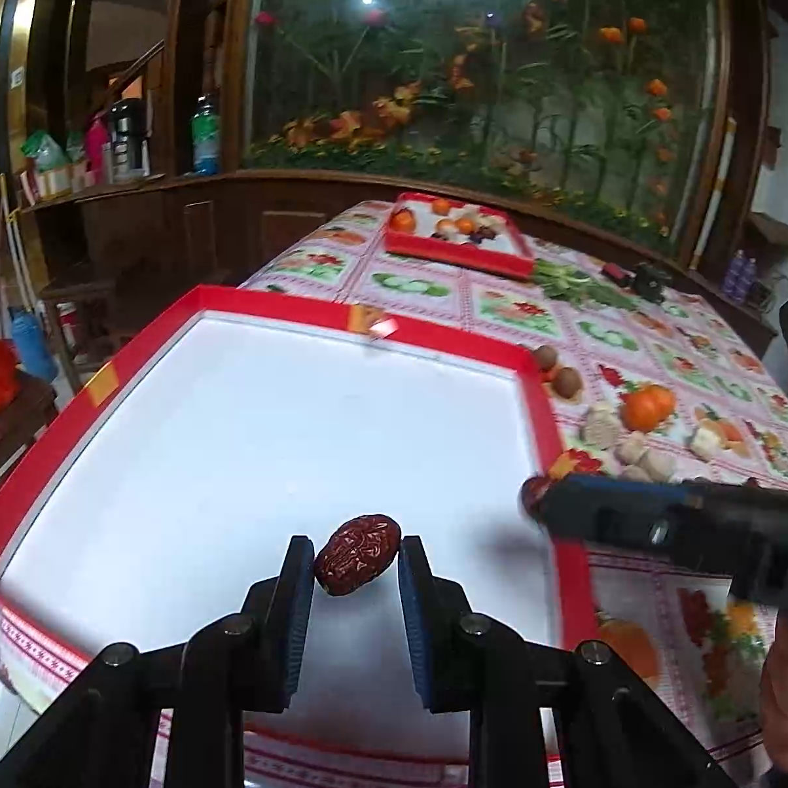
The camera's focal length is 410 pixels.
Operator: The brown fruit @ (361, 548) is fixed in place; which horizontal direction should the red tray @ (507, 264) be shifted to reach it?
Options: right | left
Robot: left
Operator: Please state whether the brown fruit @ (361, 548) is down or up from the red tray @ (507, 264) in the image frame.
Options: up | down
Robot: down
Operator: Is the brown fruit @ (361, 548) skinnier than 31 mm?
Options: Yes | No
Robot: Yes
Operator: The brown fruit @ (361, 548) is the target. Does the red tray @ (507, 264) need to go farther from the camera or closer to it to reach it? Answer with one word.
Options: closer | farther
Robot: closer
